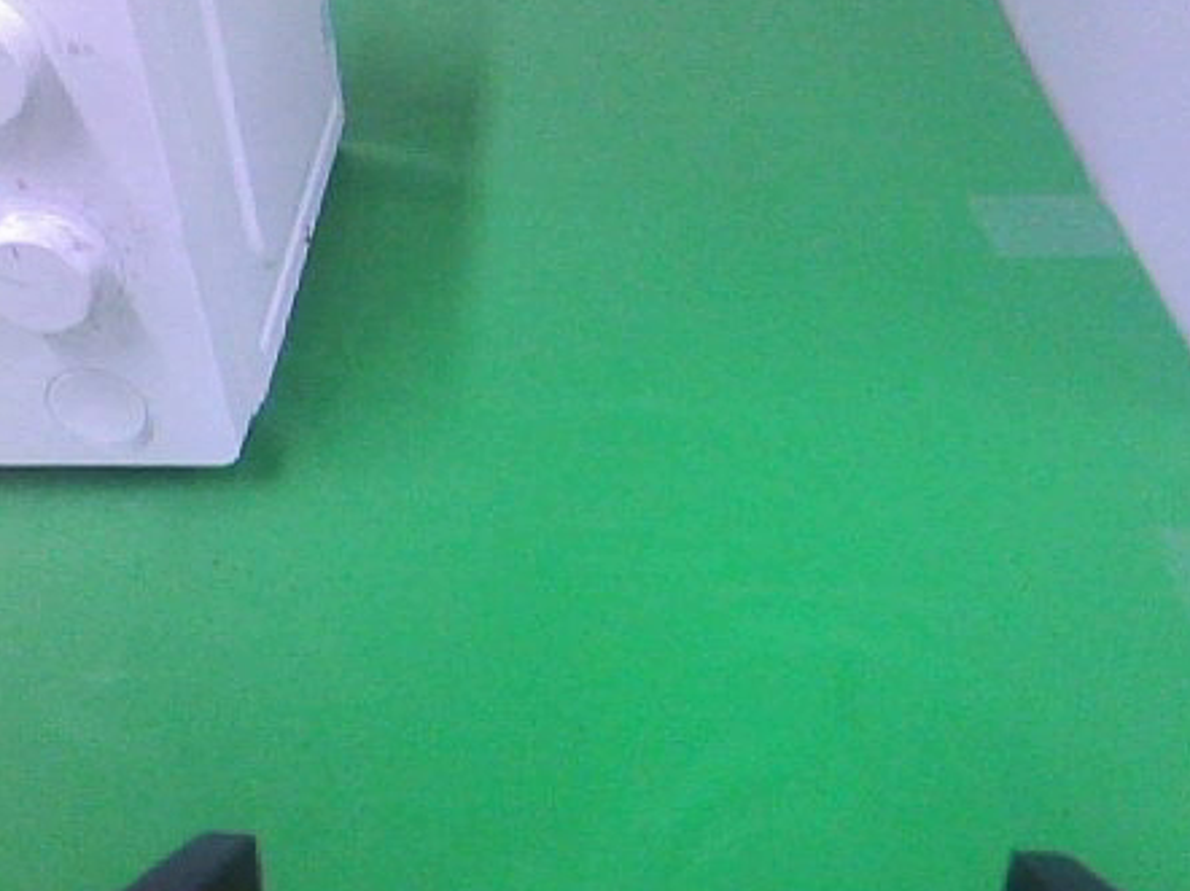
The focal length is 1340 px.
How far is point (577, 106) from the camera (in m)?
0.74
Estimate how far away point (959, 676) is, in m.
0.47
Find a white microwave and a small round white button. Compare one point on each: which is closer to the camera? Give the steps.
White microwave: at (55, 189), depth ≈ 42.8 cm
Small round white button: at (95, 405), depth ≈ 48.9 cm
Comparison: 42.8 < 48.9
Closer to the camera: white microwave
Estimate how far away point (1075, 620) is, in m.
0.49
